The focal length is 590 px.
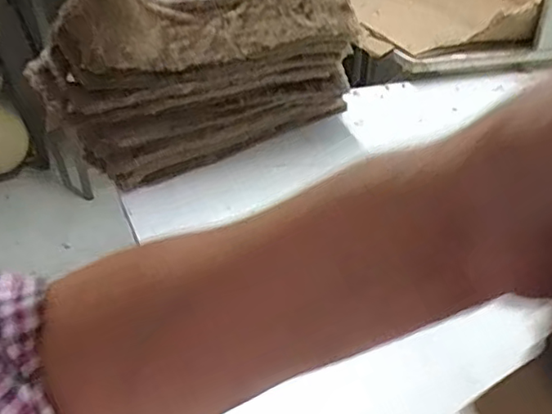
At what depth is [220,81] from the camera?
71.2 cm

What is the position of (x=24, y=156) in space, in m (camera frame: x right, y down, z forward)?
(-0.790, -0.145, 2.012)

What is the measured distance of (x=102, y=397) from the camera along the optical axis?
245 millimetres

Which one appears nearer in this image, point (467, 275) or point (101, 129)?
point (467, 275)

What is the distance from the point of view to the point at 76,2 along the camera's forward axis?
705mm

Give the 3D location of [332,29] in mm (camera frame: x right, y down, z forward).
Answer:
(74, -218, 777)

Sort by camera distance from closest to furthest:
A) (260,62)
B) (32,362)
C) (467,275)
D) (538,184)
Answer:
(538,184) → (467,275) → (32,362) → (260,62)

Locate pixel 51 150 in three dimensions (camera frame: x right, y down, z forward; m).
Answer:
(-0.693, -0.164, 1.972)

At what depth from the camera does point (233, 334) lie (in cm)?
21.9

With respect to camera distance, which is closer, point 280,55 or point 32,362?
point 32,362

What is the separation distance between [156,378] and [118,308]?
0.103 feet

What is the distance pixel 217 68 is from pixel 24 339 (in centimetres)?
49.6

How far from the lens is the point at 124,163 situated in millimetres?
717

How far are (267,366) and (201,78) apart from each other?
0.52 m

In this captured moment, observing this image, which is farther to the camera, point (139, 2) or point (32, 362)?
point (139, 2)

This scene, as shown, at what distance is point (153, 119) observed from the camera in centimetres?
70.4

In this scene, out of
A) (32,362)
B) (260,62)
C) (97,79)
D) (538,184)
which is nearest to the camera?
(538,184)

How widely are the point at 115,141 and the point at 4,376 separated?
48.2 cm

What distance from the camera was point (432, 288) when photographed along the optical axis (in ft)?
0.60

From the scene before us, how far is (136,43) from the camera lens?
2.249 ft

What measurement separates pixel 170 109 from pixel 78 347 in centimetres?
49.3

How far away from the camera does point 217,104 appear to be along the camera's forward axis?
0.73m
